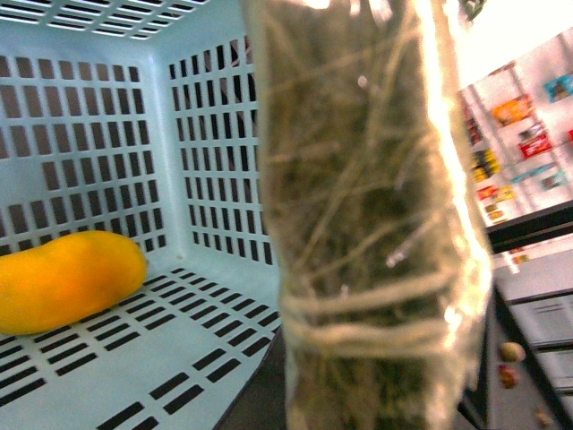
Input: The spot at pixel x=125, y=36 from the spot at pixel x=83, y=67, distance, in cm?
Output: 4.4
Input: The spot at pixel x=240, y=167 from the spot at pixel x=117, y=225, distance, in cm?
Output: 12.7
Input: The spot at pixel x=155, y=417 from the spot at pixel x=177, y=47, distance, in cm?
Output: 27.8
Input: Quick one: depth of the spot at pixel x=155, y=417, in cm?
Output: 19.6
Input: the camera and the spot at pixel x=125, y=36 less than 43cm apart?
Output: yep
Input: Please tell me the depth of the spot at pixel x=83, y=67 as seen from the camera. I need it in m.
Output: 0.288
